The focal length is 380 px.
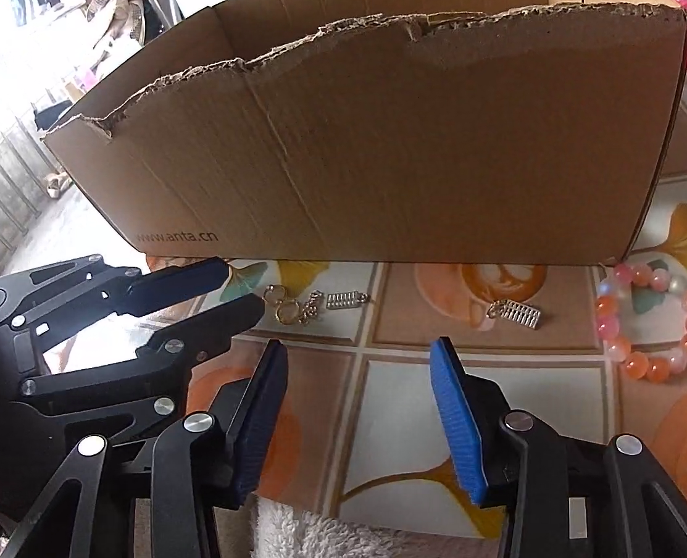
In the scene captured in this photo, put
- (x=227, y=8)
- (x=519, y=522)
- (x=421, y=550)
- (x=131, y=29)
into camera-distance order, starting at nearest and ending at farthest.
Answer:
(x=519, y=522) → (x=421, y=550) → (x=227, y=8) → (x=131, y=29)

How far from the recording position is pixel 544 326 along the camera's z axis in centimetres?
15.0

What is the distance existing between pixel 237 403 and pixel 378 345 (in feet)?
0.30

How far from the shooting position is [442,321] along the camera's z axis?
167mm

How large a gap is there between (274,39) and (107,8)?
7.019ft

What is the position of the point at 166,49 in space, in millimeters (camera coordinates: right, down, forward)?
(-143, -178, 236)

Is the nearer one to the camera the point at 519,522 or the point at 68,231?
the point at 519,522

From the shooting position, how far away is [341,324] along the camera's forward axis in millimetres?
183

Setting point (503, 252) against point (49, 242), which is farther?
point (49, 242)

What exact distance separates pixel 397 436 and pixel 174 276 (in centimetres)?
13.1

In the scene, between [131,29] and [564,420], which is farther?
[131,29]

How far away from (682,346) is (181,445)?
18.7 cm

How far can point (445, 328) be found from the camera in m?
0.17

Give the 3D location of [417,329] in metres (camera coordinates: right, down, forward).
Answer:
(0.033, 0.023, 0.169)

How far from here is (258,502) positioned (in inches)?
5.79

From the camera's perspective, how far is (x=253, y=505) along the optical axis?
0.482 ft

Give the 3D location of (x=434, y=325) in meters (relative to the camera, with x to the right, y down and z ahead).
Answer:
(0.041, 0.021, 0.167)

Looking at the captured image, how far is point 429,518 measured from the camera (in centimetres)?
12.3

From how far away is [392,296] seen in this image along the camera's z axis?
182mm

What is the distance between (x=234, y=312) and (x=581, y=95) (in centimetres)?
16.3

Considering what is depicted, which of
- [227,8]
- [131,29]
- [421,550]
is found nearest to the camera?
[421,550]

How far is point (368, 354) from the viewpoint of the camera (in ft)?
0.56

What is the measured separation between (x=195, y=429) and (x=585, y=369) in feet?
0.48
